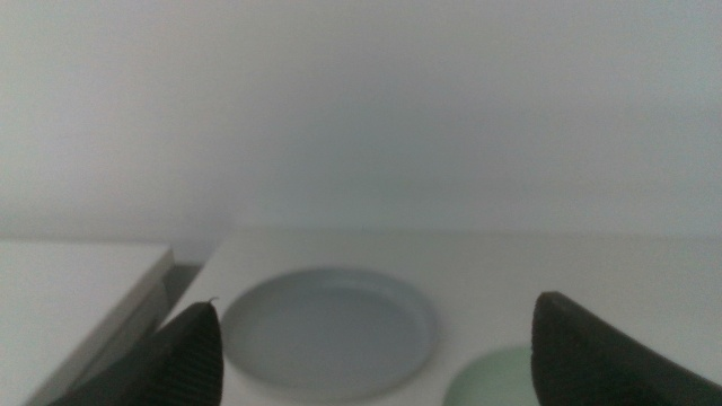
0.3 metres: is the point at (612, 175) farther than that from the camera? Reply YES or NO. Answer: YES.
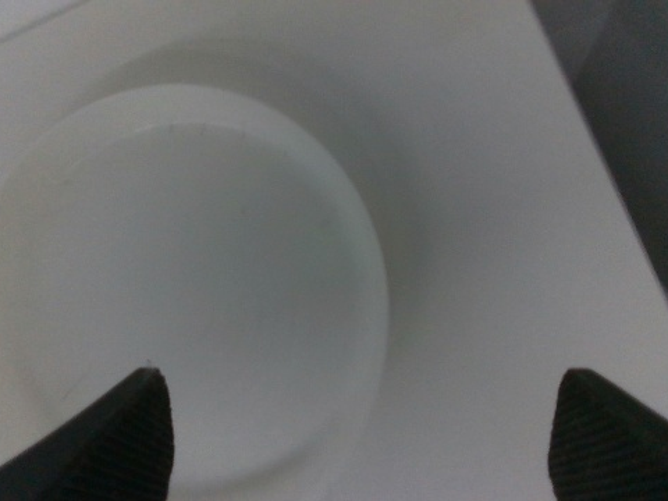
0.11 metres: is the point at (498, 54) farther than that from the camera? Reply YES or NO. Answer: YES.
